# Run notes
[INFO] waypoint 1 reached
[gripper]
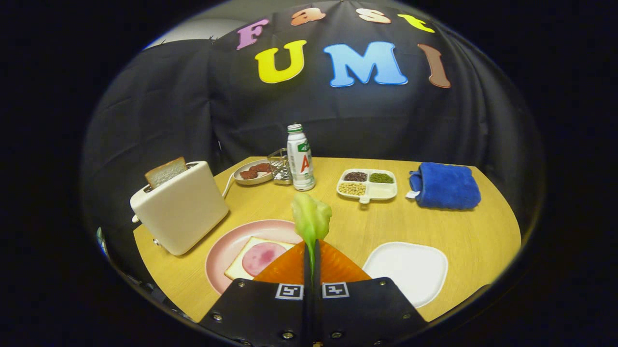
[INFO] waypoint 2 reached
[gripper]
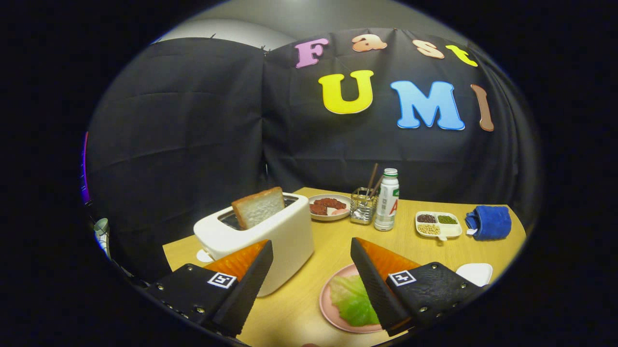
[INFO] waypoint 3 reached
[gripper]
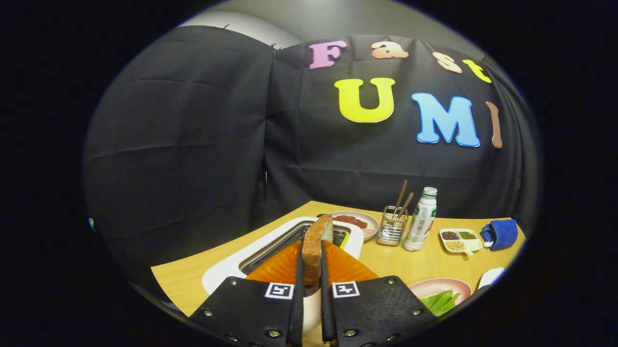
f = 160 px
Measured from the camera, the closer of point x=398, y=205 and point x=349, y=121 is point x=398, y=205.
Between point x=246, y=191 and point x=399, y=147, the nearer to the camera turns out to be point x=399, y=147.
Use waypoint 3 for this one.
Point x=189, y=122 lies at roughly 48.2 centimetres from the camera.
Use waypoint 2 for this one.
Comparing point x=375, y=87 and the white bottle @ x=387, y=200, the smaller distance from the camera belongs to the white bottle @ x=387, y=200.
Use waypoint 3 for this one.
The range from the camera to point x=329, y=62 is 71.3 centimetres.
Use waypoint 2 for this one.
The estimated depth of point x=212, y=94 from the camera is 62.8 centimetres.
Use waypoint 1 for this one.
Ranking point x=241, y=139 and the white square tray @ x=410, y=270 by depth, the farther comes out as point x=241, y=139.
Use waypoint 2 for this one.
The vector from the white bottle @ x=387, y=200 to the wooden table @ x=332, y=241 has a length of 19.6 centimetres.
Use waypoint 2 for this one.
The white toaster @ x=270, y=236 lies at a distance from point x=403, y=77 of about 93.1 centimetres.
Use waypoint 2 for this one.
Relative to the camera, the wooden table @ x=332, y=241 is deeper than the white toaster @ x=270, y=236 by 20.2 centimetres.
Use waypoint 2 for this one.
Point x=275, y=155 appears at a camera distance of 105.0 centimetres.
